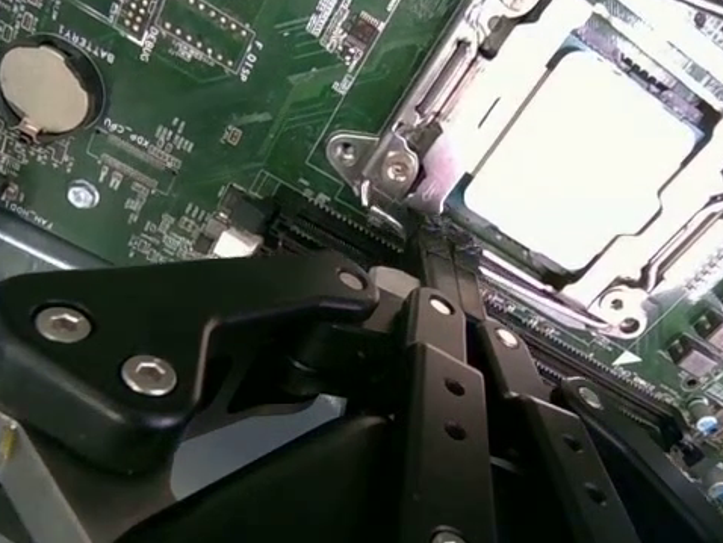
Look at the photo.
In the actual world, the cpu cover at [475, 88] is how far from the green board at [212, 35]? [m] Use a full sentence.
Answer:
Measured in 3D, the distance from the cpu cover at [475, 88] to the green board at [212, 35] is 0.060 metres.
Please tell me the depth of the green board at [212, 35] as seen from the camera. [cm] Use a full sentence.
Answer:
The estimated depth of the green board at [212, 35] from the camera is 13.8 centimetres.
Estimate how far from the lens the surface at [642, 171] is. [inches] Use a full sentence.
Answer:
The range from the camera to the surface at [642, 171] is 5.5 inches.
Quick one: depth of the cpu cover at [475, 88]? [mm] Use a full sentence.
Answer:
From where the picture was taken, the cpu cover at [475, 88] is about 133 millimetres away.
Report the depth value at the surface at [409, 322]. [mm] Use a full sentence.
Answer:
The surface at [409, 322] lies at roughly 108 millimetres from the camera.
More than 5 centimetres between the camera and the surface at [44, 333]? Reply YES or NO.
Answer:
YES
